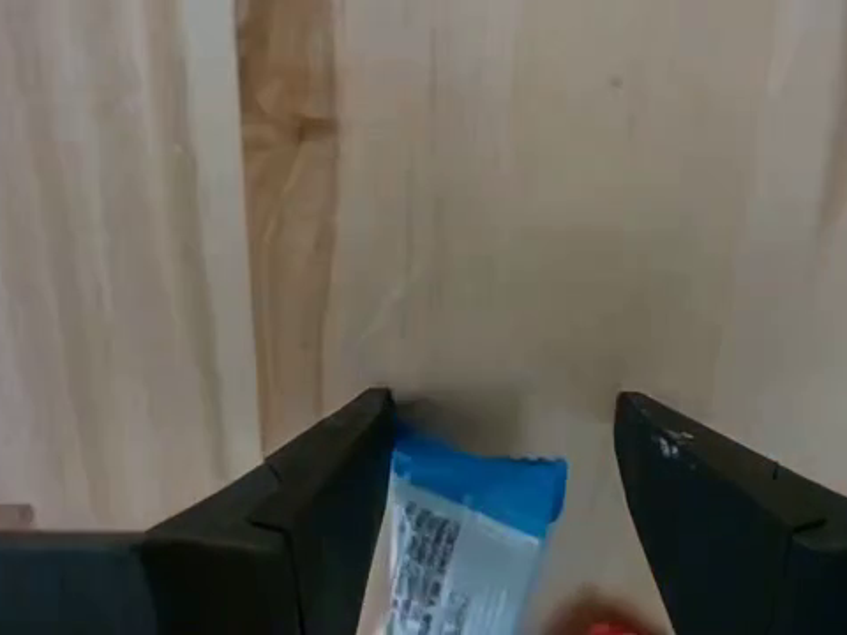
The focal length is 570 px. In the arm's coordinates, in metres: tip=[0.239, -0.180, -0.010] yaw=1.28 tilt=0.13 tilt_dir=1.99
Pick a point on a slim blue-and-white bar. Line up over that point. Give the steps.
Slim blue-and-white bar: pixel (463, 538)
Spot straight below the gripper: (507, 415)
Offset right in the picture ≈ -0.011 m
Offset up in the picture ≈ -0.015 m
Picture right, in the arm's axes = (cos(yaw), sin(yaw)) = (cos(1.28), sin(1.28)) = (0.287, 0.958)
Picture up, in the arm's axes = (-sin(yaw), cos(yaw)) = (-0.958, 0.287)
Move = offset right × picture right + offset up × picture up = -0.011 × (0.287, 0.958) + (-0.015) × (-0.958, 0.287) = (0.011, -0.015) m
Target = tip + move = (0.239, -0.180) + (0.011, -0.015) = (0.250, -0.195) m
Distance to move = √(0.011² + (-0.015)²) = 0.019 m
Lined up before the move (within 0.02 m)? 0.019 < 0.02, so yes
